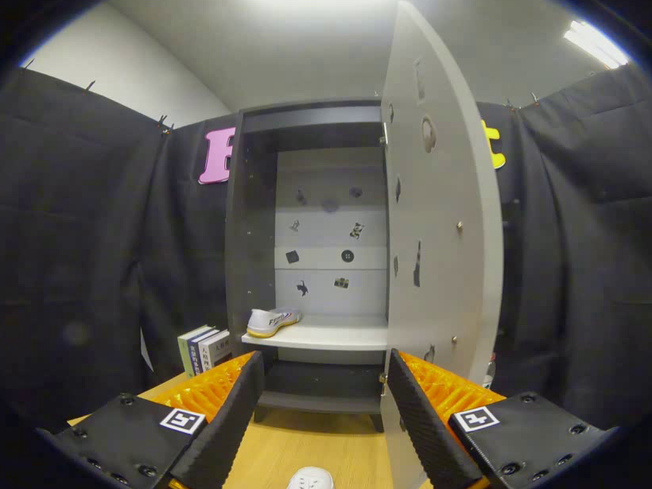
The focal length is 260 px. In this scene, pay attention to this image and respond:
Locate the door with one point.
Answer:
(442,234)

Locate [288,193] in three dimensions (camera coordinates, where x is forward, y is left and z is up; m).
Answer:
(0.785, 0.117, 0.180)

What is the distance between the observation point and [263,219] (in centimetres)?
68.4

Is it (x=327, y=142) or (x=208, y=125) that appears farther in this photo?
(x=208, y=125)

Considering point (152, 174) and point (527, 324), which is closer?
point (527, 324)

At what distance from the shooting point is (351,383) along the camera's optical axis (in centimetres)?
57.9

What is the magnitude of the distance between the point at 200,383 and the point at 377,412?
510mm

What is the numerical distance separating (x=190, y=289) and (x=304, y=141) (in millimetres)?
701

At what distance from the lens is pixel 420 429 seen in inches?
2.98

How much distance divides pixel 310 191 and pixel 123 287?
31.64 inches

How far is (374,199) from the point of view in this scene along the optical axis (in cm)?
75.5

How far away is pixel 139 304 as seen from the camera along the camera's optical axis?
798mm

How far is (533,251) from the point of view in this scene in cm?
63.9

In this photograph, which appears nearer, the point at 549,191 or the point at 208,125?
the point at 549,191

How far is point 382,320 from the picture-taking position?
2.079 ft

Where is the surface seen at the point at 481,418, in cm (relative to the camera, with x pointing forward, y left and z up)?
(5.8, -5.4, -7.0)

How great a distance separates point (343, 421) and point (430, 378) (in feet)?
1.983

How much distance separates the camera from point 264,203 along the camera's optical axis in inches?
27.19
